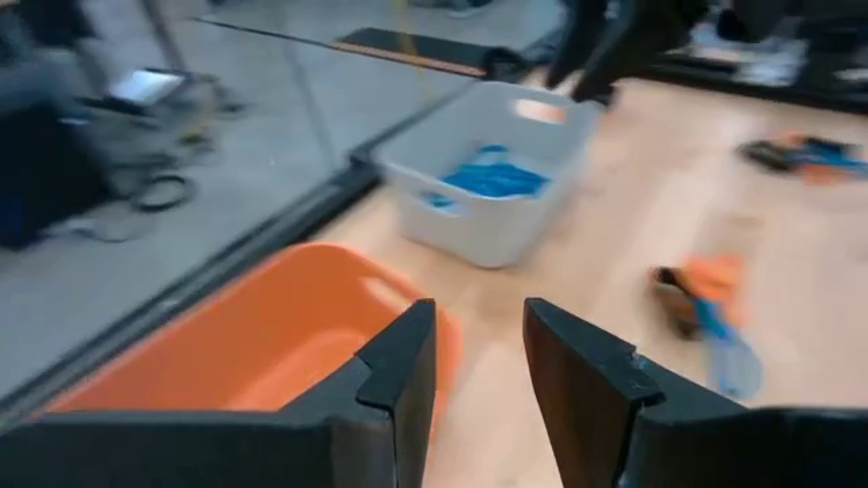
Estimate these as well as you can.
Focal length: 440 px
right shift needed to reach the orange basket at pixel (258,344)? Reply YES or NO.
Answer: NO
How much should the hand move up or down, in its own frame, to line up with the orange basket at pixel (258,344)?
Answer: Shift 10.9 cm down.
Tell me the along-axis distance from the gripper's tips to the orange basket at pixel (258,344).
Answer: 16.3 cm ahead.
